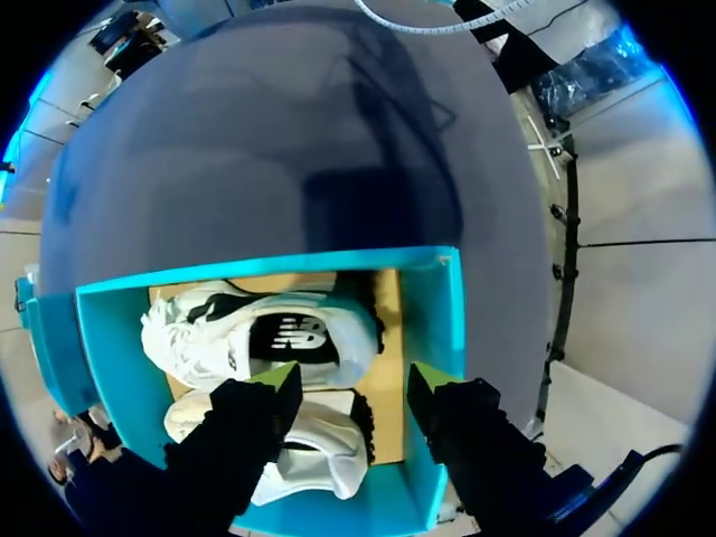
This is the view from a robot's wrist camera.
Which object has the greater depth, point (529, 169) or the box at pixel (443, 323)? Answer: point (529, 169)
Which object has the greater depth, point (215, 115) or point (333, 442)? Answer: point (215, 115)
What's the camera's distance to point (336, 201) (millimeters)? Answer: 258 millimeters
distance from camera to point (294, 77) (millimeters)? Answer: 252 millimeters
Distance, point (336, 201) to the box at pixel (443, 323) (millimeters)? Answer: 183 millimeters
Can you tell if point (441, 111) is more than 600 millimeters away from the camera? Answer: no
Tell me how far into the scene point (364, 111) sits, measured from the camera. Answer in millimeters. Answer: 256 millimeters
